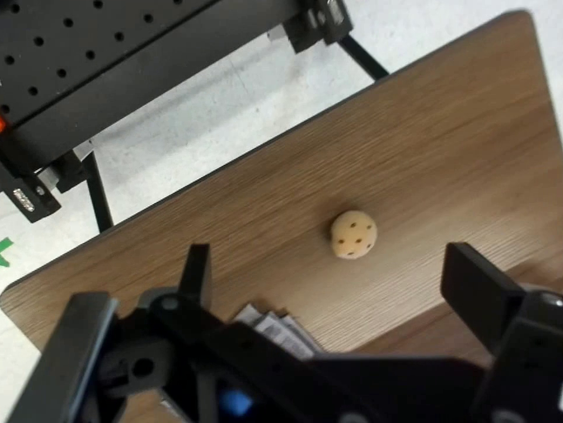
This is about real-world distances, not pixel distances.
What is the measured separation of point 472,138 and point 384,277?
185 millimetres

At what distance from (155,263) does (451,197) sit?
0.34 meters

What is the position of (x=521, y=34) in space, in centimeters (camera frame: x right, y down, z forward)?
(24.4, -18.0, 45.6)

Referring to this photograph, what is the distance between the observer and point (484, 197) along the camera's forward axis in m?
0.52

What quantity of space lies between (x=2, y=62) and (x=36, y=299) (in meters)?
0.25

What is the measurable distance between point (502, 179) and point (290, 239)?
0.26m

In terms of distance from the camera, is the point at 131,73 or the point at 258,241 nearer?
the point at 131,73

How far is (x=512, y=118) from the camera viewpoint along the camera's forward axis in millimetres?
488

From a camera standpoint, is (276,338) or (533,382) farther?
(276,338)

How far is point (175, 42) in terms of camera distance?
31.6cm

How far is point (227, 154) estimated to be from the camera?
49.24 inches

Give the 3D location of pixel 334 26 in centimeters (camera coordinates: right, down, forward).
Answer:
(3.6, -12.6, 29.7)

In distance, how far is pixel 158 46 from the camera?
12.38 inches

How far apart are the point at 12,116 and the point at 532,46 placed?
0.49 meters

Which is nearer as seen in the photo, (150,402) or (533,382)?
(533,382)

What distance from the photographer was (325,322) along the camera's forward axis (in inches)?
20.76

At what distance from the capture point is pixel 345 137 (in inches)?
17.97

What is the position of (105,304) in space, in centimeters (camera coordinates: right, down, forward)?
(-4.5, 2.4, 10.8)

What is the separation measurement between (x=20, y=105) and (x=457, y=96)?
41.2 cm

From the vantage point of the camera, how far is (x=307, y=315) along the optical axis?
20.40 inches

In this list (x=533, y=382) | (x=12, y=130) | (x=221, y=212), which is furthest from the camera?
(x=221, y=212)

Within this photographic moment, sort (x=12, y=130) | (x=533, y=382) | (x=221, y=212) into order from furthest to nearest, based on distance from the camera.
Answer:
(x=221, y=212)
(x=12, y=130)
(x=533, y=382)

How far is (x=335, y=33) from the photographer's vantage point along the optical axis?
0.982 ft
